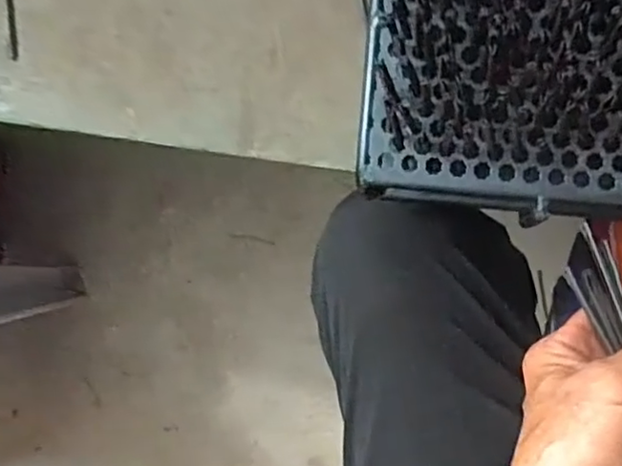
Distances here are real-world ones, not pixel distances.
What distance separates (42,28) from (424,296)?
0.291 m

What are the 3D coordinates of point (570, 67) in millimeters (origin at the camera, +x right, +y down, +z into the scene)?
(123, -77, 301)

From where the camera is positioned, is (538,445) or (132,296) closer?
(538,445)

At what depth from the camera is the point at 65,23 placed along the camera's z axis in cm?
45.3

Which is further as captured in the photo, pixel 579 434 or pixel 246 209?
pixel 246 209

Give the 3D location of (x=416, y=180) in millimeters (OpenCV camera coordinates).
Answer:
(52, -25, 316)

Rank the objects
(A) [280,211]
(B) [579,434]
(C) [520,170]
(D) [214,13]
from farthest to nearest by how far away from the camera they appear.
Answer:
1. (A) [280,211]
2. (D) [214,13]
3. (C) [520,170]
4. (B) [579,434]

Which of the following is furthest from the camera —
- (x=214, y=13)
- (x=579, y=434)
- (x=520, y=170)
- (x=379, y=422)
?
(x=214, y=13)

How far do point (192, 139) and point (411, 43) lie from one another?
162mm

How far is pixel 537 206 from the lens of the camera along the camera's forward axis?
301 mm

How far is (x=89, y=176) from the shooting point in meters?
1.007

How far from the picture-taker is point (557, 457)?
0.780ft

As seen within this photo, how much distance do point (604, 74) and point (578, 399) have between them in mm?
153

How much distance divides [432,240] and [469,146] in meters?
0.088

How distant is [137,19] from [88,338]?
0.704 m

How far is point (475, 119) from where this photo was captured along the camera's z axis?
0.310 m

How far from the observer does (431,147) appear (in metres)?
0.315

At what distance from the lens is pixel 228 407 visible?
102.2 centimetres

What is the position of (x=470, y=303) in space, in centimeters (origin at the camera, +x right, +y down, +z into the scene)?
(9.9, 4.3, 38.3)

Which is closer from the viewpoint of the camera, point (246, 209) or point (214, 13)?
point (214, 13)

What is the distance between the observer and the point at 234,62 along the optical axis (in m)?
0.428

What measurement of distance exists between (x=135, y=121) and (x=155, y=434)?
28.74 inches

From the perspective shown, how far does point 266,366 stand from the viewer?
1012 mm
